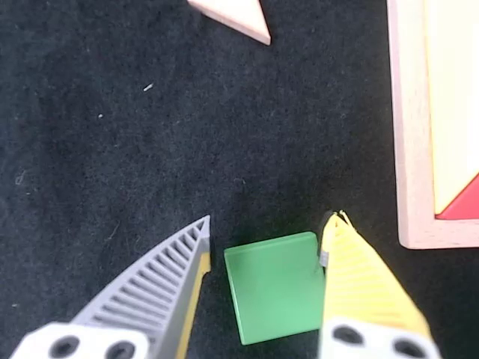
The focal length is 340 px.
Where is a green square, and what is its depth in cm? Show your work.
Location: (273, 287)
Endpoints: (268, 240), (288, 335)
Size in pixels = sqrt((288 - 268)**2 + (335 - 240)**2) = 97 px
Actual size ~ 3.5 cm
Depth = focal length * actual size / size in pixels = 340 * 3.5 / 97 = 12.3 cm
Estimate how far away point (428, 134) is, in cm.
12.7
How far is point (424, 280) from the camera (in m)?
0.132
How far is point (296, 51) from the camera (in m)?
0.130
